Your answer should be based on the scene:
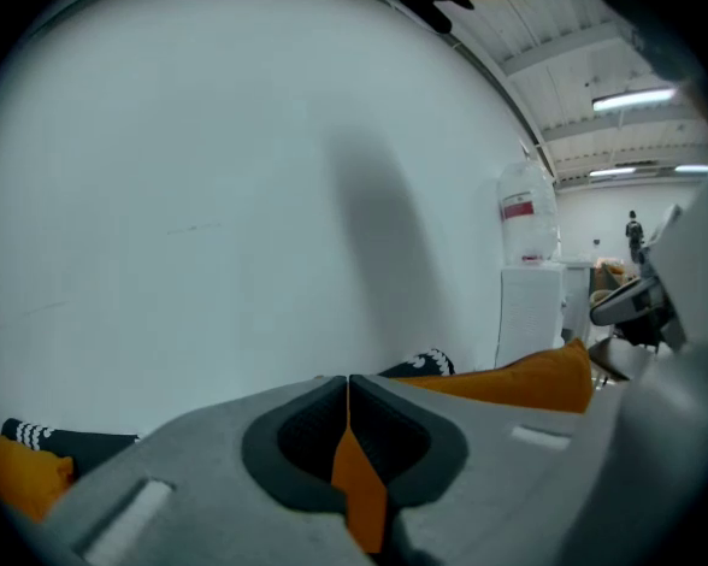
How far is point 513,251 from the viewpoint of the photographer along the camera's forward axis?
2.294 feet

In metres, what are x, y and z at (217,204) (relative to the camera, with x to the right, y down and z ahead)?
(-0.236, -0.140, 0.258)

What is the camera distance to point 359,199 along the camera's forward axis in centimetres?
38.4

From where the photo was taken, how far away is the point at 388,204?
0.42m

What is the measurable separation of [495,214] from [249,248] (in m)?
0.99

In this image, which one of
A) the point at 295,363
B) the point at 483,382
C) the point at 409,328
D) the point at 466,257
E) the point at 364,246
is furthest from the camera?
the point at 466,257

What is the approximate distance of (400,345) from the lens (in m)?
0.45

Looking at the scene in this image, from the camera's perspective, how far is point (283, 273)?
316 millimetres

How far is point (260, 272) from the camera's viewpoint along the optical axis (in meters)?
0.30

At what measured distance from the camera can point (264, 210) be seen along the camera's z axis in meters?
0.30

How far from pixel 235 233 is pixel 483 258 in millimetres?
818

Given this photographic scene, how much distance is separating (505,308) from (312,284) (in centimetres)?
91.7

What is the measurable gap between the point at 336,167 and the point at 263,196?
0.553 feet

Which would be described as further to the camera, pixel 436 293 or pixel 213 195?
pixel 436 293

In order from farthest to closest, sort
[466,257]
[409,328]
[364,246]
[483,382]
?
[466,257], [409,328], [364,246], [483,382]

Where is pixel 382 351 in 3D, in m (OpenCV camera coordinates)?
(0.069, 0.165, 0.421)

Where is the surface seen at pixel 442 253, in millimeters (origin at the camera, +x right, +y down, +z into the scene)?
(267, -91, 517)

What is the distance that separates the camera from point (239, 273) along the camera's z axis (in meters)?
0.28

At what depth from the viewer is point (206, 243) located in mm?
254

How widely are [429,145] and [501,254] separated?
0.62 metres

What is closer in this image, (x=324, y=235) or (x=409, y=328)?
(x=324, y=235)

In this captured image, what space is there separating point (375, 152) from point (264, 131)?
10.25 inches
